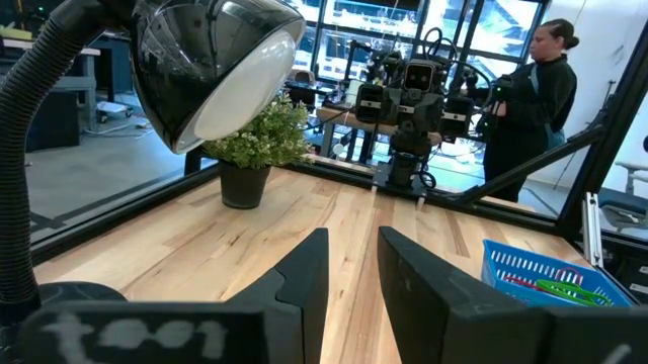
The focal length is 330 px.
Is the spot at (235, 82) farther from the camera than the spot at (365, 330), or is it the other way around?
the spot at (365, 330)
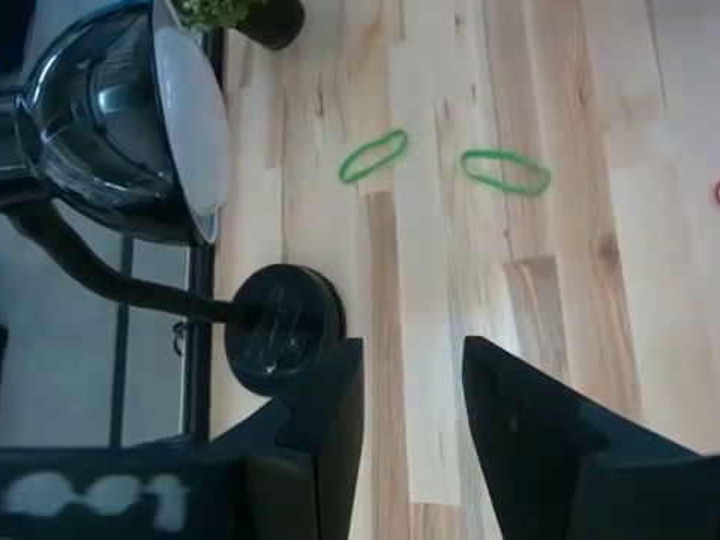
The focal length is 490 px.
Is the spot at (42, 395) farther from the camera than the spot at (242, 342), or is it the other way around?
the spot at (42, 395)
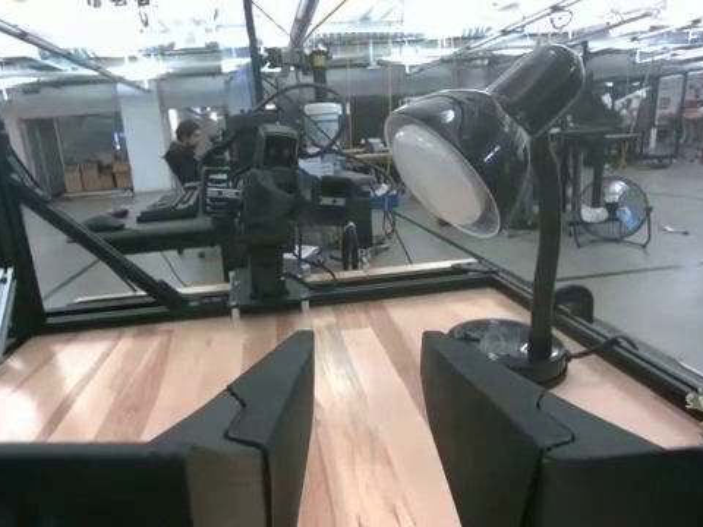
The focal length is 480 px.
Is the spot at (459, 63) farther from the camera than the spot at (62, 221), or is it the other way around?
the spot at (459, 63)
